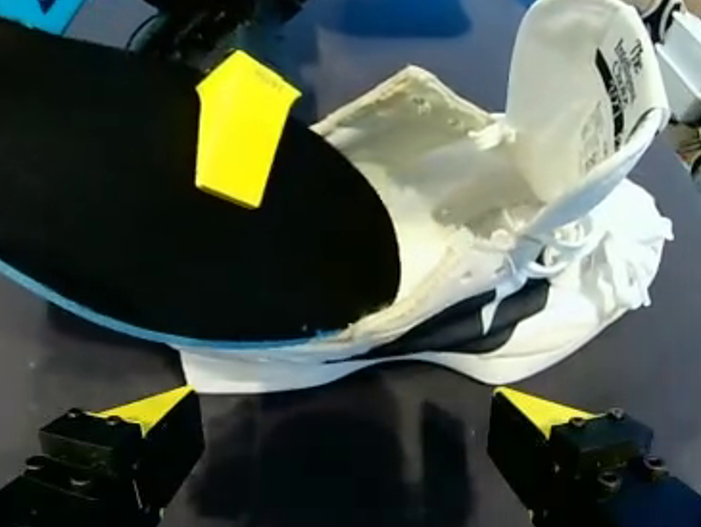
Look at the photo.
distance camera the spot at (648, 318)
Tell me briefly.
The camera is 21.9 cm from the spot at (648, 318).
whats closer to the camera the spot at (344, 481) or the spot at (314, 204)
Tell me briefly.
I'd say the spot at (314, 204).
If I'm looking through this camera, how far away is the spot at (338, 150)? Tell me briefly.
14.6 cm, roughly.
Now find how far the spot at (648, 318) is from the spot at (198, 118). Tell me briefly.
About 28.1 cm, straight-line.
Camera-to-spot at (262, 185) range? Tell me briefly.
Estimated at 11.1 cm.
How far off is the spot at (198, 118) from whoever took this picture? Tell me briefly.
10.4 cm from the camera.
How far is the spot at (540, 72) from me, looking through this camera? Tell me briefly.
It's roughly 11.4 cm from the lens.
